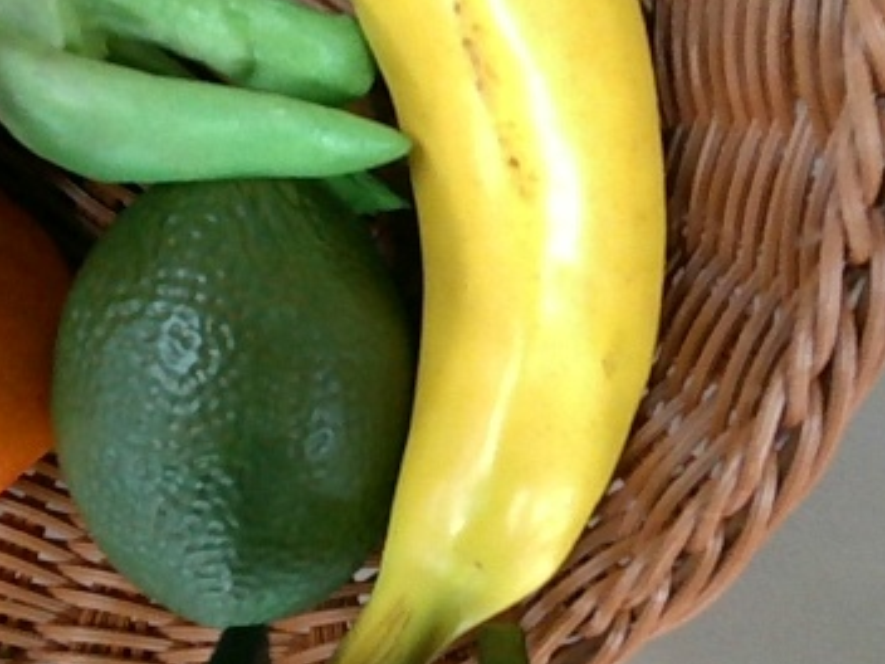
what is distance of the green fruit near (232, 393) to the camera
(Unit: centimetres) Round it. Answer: around 14 cm
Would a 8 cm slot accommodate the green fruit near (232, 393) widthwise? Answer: yes
